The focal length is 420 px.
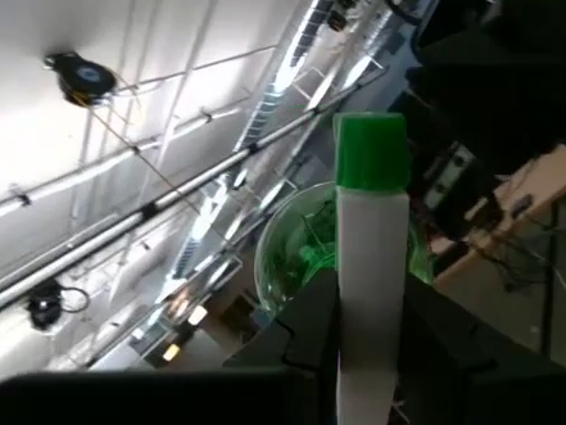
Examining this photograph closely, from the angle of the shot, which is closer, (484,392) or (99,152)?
(484,392)

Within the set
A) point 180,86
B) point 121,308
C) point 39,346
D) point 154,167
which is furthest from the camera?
point 121,308

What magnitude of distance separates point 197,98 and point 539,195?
2.738 metres

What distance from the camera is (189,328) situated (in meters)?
5.181

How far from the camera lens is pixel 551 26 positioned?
0.551ft

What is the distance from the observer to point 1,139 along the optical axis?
240.2 centimetres

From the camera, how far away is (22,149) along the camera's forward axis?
2.559 metres

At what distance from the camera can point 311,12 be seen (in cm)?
372.2

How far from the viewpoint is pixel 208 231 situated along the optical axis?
5.142 meters

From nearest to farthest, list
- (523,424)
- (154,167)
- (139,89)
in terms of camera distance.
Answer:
1. (523,424)
2. (139,89)
3. (154,167)

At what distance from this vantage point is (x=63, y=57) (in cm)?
234.4

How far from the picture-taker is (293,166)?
5306mm

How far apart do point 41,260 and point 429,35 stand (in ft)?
12.173

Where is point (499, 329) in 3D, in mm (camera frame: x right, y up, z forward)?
(1581, -852, 2852)

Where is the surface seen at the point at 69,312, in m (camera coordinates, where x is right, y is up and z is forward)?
(-2.012, -0.957, 4.162)

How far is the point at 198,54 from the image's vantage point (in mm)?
3160

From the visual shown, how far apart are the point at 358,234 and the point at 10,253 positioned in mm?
3608

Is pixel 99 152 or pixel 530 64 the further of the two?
pixel 99 152

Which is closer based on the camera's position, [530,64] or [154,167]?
[530,64]

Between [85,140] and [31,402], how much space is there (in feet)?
10.415

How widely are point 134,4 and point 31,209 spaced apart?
60.66 inches

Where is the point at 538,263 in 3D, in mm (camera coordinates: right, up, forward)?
(1920, -386, 2918)

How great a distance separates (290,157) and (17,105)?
10.877ft
